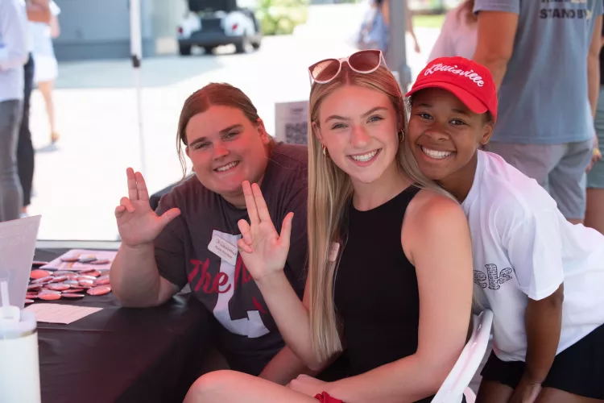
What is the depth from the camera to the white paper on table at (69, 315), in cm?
181.7
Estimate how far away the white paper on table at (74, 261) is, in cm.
230.5
